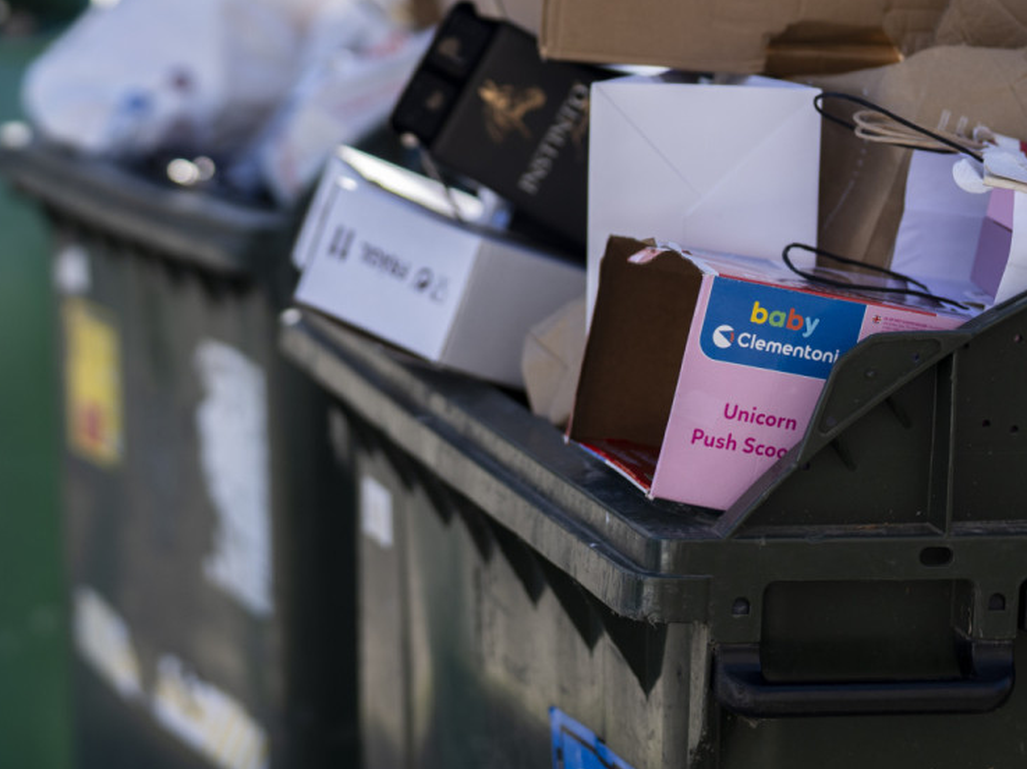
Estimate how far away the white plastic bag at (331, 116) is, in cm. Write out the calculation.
Endpoints: (264, 179), (431, 29)
Actual size ≈ 28.1 cm
Size in the image = sqrt((431 - 264)^2 + (179 - 29)^2) = 224 px
Focal length ≈ 2470 px
Distance = focal length * actual size / size in the image = 2470 * 28.1 / 224 = 309.9 cm
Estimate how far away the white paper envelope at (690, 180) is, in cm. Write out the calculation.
Endpoints: (589, 194), (819, 194)
Actual size ≈ 21.2 cm
Size in the image = 819 - 589 = 230 px
Distance = focal length * actual size / size in the image = 2470 * 21.2 / 230 = 227.7 cm
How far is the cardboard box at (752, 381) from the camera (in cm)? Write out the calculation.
Endpoints: (605, 244), (967, 317)
Actual size ≈ 30.6 cm
Size in the image = sqrt((967 - 605)^2 + (317 - 244)^2) = 369 px
Distance = focal length * actual size / size in the image = 2470 * 30.6 / 369 = 204.8 cm
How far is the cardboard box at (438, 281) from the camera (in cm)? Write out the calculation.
Endpoints: (322, 178), (583, 295)
Actual size ≈ 29.7 cm
Size in the image = sqrt((583 - 322)^2 + (295 - 178)^2) = 286 px
Distance = focal length * actual size / size in the image = 2470 * 29.7 / 286 = 256.5 cm
